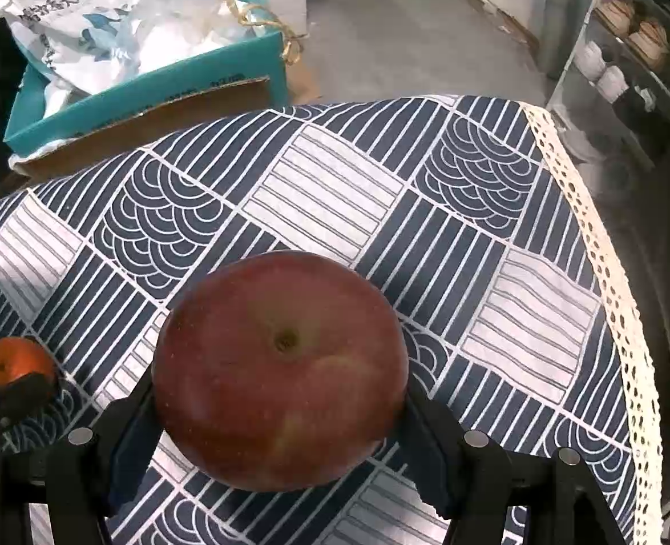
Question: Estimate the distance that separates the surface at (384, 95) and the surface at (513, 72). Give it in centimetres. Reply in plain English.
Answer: The surface at (513, 72) lies at a distance from the surface at (384, 95) of about 54 cm.

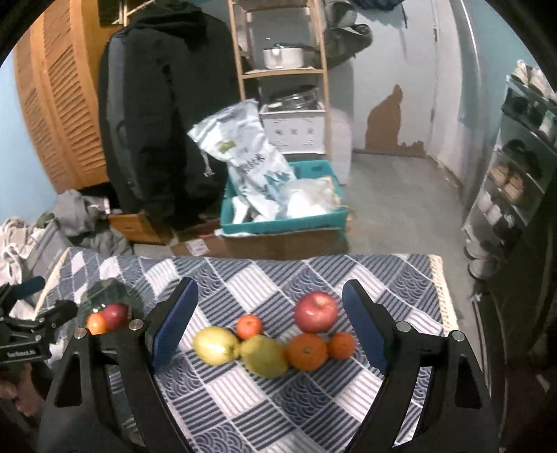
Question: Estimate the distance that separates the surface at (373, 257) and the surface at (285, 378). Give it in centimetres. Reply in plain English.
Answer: The surface at (285, 378) lies at a distance from the surface at (373, 257) of about 28 cm.

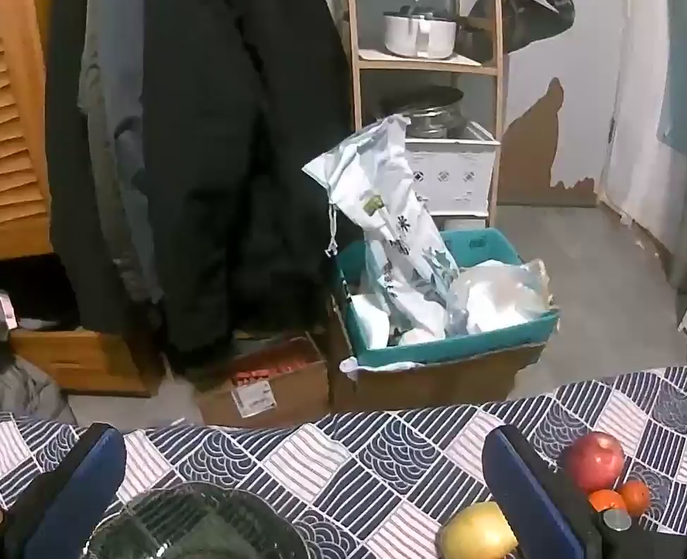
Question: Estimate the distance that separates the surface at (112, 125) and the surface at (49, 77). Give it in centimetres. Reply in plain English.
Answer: The surface at (49, 77) lies at a distance from the surface at (112, 125) of about 16 cm.

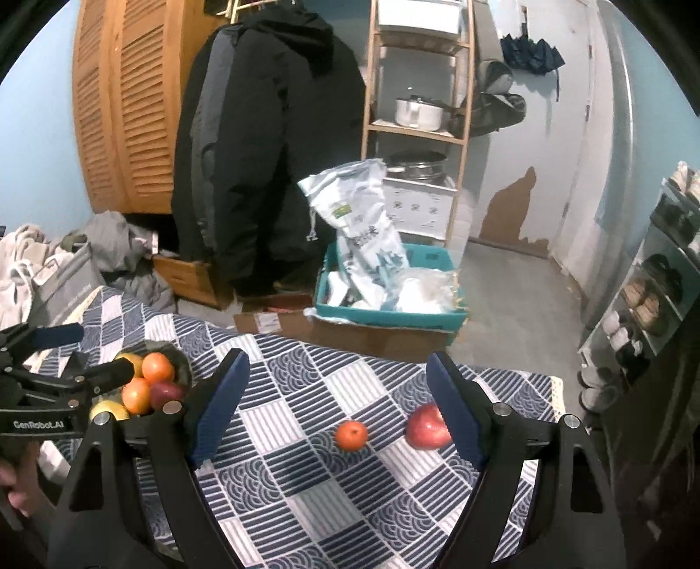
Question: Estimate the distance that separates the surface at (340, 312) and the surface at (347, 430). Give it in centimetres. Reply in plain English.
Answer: The surface at (347, 430) lies at a distance from the surface at (340, 312) of about 29 cm.

